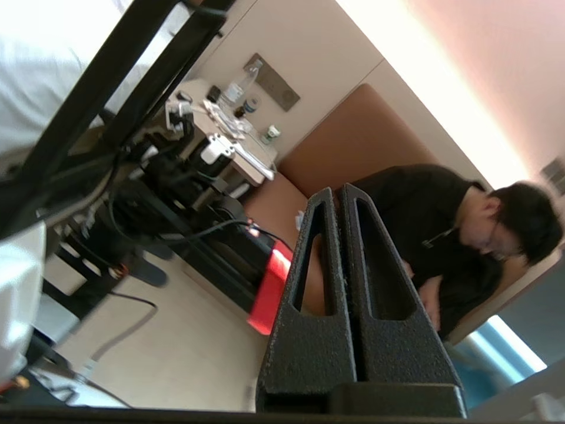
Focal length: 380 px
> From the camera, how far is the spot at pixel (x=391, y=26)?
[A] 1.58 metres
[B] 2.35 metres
A
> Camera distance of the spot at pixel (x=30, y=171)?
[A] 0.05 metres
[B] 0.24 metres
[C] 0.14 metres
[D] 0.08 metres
B
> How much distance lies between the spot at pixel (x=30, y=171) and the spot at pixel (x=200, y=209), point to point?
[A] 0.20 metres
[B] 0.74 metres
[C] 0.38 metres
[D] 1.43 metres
C
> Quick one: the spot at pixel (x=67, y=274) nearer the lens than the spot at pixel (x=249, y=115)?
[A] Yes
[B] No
A
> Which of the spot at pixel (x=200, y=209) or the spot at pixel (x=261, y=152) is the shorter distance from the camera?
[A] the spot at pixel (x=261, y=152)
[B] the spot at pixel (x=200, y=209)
B
